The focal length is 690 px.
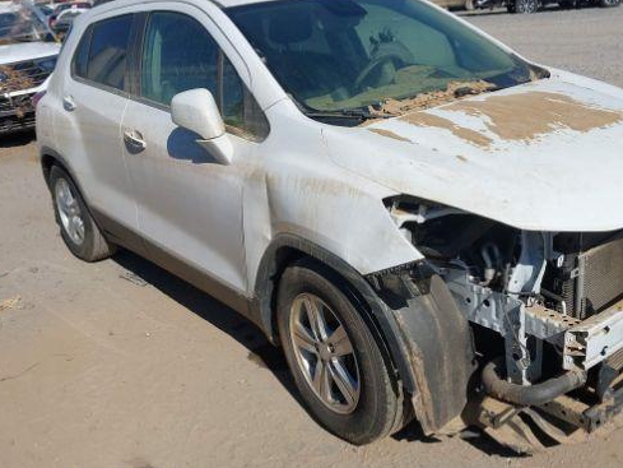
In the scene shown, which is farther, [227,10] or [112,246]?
[112,246]

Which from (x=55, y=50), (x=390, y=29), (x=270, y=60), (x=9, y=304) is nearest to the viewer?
(x=270, y=60)

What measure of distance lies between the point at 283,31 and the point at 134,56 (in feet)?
3.62

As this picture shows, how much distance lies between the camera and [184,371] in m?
3.87

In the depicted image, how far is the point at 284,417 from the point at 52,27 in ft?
37.9

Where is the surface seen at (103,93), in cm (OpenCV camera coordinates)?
(-130, -88, 436)

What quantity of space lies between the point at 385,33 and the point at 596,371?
2.15 m

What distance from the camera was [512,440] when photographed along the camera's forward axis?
109 inches

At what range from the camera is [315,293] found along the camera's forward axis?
2932 millimetres

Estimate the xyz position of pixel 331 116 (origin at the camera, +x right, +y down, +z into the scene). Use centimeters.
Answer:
(9, -51, 298)

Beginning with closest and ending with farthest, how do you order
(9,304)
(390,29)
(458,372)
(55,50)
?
(458,372) < (390,29) < (9,304) < (55,50)

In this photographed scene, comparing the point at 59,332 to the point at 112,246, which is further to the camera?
the point at 112,246

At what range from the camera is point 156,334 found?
431 centimetres

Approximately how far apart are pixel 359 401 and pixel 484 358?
56cm

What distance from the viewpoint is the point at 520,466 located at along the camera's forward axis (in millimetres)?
2915

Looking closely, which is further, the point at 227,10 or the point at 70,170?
the point at 70,170

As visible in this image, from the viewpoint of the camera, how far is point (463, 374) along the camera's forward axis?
2738 mm

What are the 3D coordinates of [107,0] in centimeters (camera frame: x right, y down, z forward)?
(-137, -157, 467)

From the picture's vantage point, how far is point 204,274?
12.2ft

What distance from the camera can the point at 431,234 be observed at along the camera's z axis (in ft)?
8.99

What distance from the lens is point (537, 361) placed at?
8.41 feet

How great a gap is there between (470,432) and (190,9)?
2.52 meters

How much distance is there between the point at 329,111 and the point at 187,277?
4.70 ft
